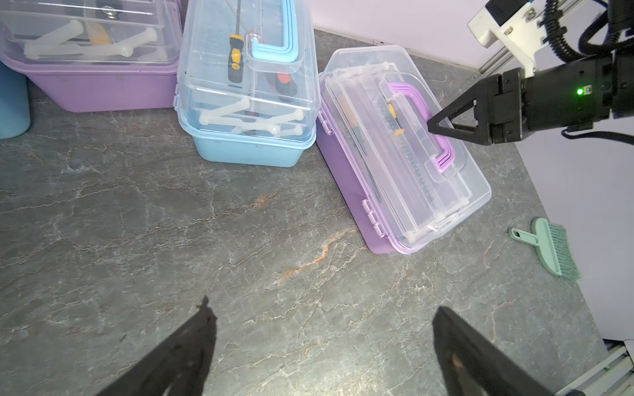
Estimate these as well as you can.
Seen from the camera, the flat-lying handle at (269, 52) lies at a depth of 23.9 centimetres.
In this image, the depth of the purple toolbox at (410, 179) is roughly 30.9 centimetres.
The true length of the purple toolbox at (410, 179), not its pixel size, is 27.0 centimetres.
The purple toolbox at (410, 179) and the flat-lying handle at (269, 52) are 22.9 centimetres apart.
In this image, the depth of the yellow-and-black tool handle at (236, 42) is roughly 25.3 centimetres.
